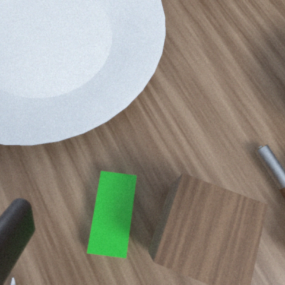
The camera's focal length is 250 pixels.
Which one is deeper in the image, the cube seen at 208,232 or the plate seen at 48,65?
the plate
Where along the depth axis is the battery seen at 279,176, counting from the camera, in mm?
approx. 171 millimeters
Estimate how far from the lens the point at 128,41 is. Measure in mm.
approx. 199 millimeters
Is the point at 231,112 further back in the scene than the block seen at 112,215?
yes
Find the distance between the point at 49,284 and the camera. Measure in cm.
approx. 15.6 centimeters
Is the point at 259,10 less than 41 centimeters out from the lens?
yes
